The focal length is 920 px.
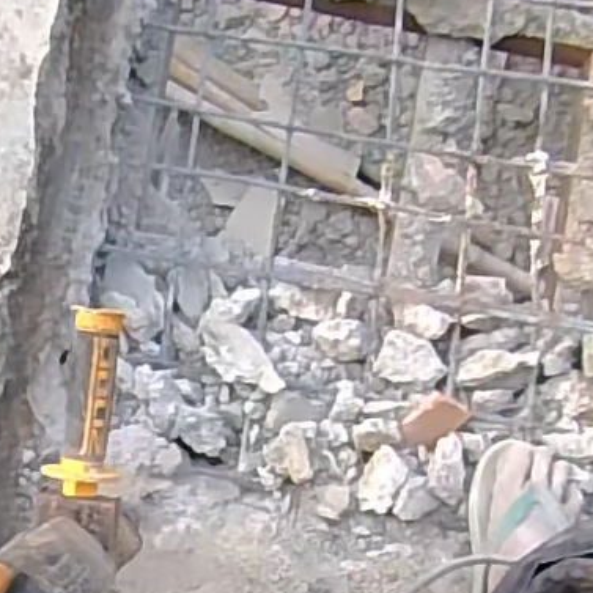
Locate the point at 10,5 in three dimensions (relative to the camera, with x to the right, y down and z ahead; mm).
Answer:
(-285, -283, 945)

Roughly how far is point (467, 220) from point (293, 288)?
226 millimetres

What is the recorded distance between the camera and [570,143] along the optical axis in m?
1.213

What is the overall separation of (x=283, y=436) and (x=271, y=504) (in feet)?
0.248

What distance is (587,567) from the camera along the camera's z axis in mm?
579

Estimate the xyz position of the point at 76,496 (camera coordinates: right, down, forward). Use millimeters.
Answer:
(-225, 203, 904)

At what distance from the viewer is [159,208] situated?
3.995ft

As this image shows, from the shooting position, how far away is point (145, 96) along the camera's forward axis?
117.7cm

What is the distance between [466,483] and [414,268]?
30.5cm

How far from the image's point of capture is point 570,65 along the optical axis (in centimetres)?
124.8

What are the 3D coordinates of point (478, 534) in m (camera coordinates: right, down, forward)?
(0.185, 0.243, 0.923)

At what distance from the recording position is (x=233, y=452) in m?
0.971

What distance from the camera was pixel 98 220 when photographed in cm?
104.6

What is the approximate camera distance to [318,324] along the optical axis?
3.356 ft

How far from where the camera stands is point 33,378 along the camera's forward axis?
0.919m
